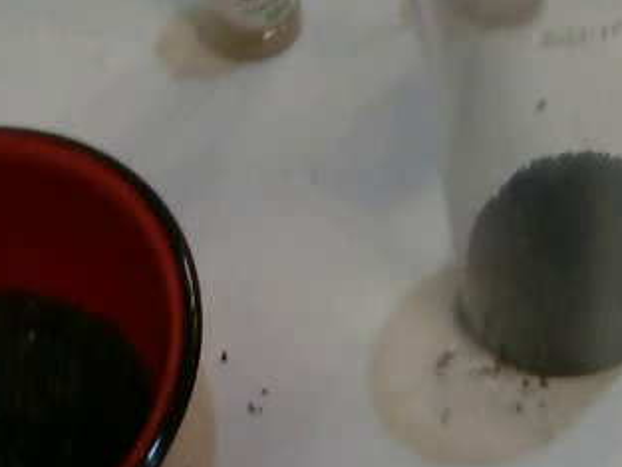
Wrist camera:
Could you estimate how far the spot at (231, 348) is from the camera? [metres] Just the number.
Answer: 0.379
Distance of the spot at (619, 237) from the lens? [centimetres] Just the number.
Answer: 29.2
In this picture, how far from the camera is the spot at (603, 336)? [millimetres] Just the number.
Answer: 331
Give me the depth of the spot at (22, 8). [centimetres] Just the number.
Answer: 48.1
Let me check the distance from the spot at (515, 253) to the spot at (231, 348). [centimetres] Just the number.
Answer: 11.4
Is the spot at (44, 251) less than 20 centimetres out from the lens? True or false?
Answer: false
